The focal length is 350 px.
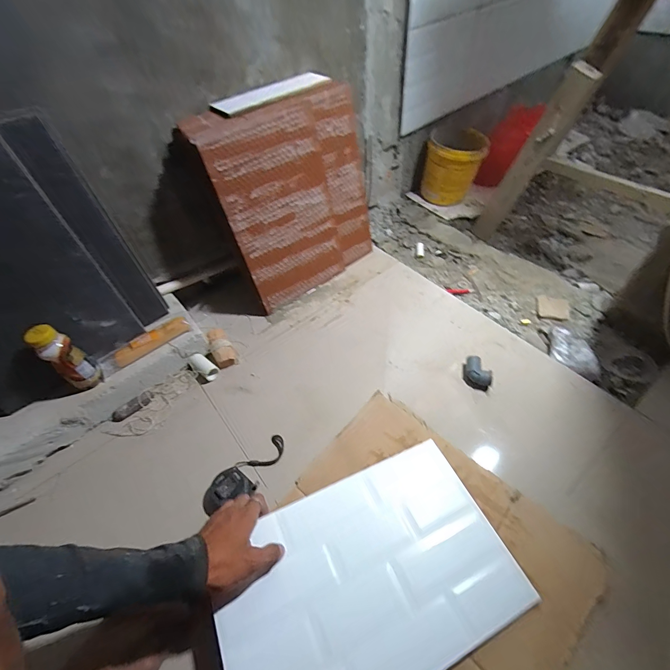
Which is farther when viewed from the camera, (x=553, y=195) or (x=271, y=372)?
(x=553, y=195)

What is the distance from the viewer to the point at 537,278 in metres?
0.928

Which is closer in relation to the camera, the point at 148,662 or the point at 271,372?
the point at 148,662

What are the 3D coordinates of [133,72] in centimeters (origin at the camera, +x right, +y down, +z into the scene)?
(-35.2, -45.8, 60.5)

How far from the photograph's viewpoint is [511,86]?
126.6cm

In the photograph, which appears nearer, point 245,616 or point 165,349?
point 245,616

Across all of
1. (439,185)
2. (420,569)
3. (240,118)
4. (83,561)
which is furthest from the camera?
(439,185)

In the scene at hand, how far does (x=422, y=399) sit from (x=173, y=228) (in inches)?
25.78

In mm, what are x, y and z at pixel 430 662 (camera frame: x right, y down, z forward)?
(116, 396, 419)

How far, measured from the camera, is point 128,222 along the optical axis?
2.373 ft

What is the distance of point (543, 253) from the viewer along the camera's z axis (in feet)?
3.568

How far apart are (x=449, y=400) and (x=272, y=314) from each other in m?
0.470

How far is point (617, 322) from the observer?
2.493 ft

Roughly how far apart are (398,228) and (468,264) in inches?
10.98

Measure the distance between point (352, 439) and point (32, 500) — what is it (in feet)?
1.932

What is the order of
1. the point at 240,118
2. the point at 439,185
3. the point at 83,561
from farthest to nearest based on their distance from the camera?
the point at 439,185, the point at 240,118, the point at 83,561

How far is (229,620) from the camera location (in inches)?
17.39

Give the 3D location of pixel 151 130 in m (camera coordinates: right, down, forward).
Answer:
(-0.355, -0.395, 0.670)

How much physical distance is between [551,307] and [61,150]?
1.049 metres

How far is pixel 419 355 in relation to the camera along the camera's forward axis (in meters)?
0.754

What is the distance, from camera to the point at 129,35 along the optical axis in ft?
1.763

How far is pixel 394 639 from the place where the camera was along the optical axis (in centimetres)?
43.4

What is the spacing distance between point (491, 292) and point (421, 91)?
621 mm
